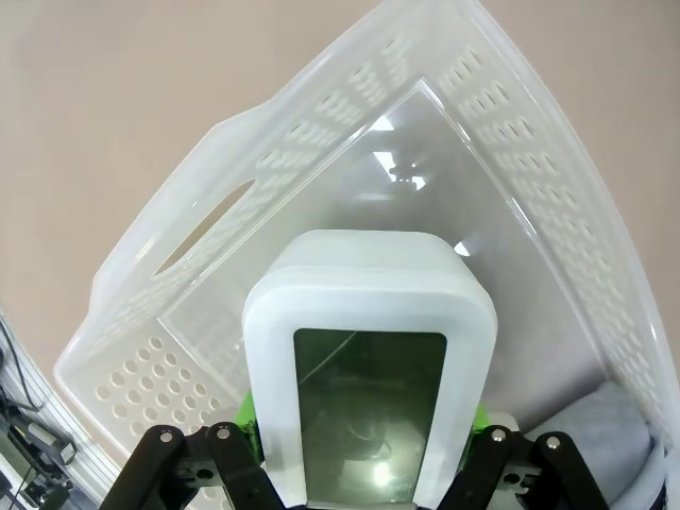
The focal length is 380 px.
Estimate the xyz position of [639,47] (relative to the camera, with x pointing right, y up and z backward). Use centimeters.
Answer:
(14.7, 10.7, -12.4)

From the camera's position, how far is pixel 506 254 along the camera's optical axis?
0.17 m

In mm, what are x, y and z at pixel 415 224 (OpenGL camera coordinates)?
(34, 18, -170)

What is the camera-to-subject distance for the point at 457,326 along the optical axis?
0.289 ft

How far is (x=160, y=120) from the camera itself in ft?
0.56

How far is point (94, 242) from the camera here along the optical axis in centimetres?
20.0

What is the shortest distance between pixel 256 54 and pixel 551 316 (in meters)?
0.19

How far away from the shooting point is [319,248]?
107 millimetres

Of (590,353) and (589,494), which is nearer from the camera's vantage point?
(589,494)

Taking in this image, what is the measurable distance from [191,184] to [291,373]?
0.195 ft

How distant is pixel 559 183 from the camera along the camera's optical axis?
0.331ft

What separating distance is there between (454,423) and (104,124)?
0.22 metres

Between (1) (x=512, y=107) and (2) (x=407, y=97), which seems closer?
(1) (x=512, y=107)

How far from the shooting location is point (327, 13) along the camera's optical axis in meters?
0.15

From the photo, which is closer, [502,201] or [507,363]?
[502,201]

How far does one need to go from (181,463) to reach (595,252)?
140mm

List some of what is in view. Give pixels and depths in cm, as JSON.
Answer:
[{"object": "grey soft pouch", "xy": [605, 426], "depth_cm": 14.4}]

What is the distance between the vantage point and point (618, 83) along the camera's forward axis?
0.13 meters
